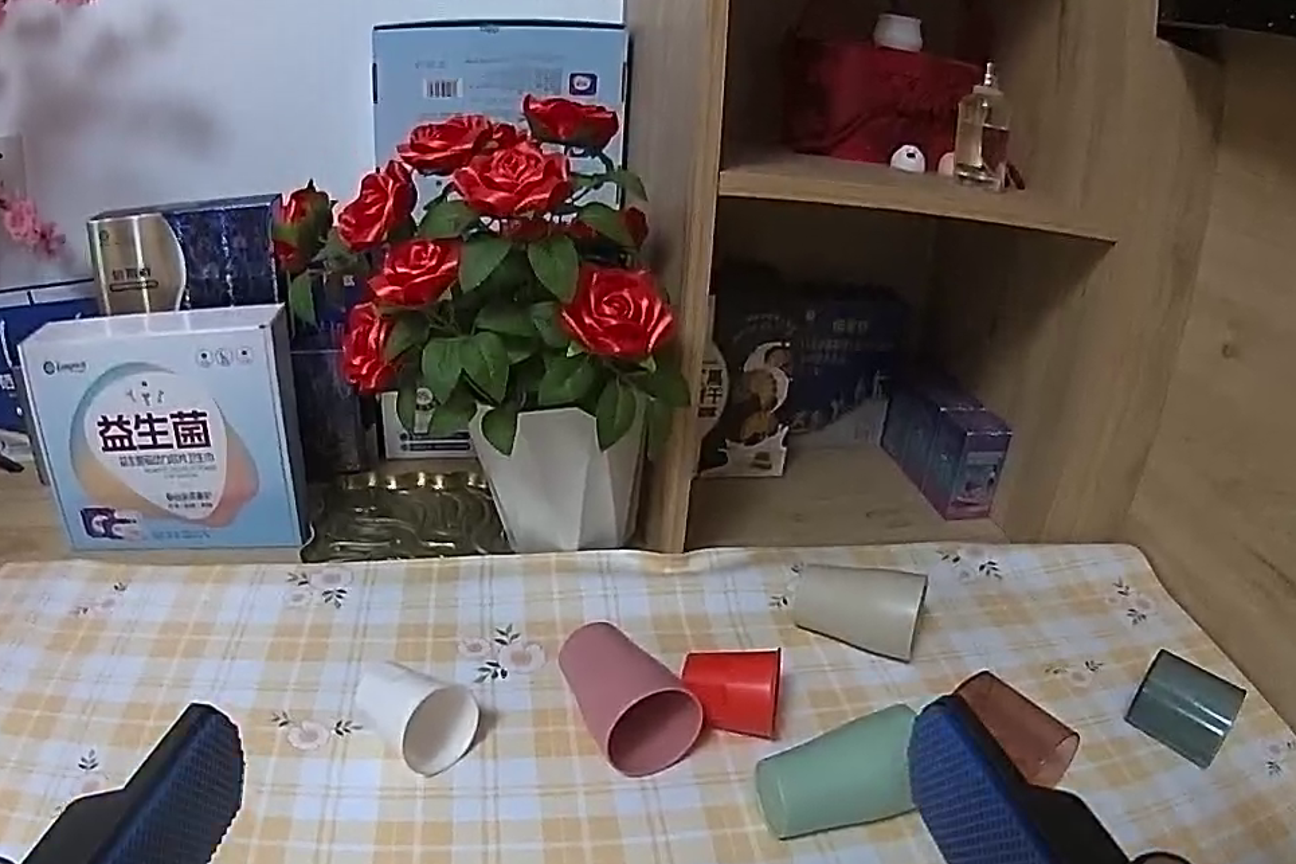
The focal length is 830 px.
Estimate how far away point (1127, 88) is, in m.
0.577
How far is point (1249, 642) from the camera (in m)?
0.582
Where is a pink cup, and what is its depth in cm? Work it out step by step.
Position in the image: (639, 737)
Opposite edges: (565, 642), (681, 758)
Size in the image = sqrt((681 - 565)^2 + (758 - 642)^2) = 164 px
Real size ≈ 11.5 cm
Depth = focal length * real size / size in the image = 830 * 11.5 / 164 = 58.2 cm
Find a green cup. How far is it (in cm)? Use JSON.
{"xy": [841, 780], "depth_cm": 45.6}
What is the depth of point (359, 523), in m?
0.851
